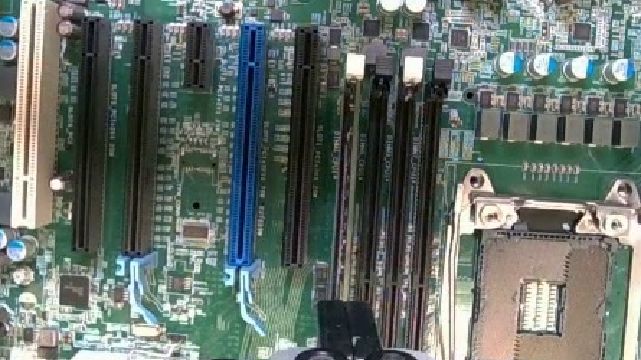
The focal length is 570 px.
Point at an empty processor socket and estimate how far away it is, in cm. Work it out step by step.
Position in the image: (546, 297)
Opposite edges: (477, 298), (604, 310)
Size in the image = sqrt((604 - 477)**2 + (310 - 298)**2) = 128 px
Physical size ~ 4.9 cm
Depth = focal length * physical size / size in the image = 570 * 4.9 / 128 = 21.8 cm
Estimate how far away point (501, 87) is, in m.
0.216
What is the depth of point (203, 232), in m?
0.223
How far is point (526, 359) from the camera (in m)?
0.217
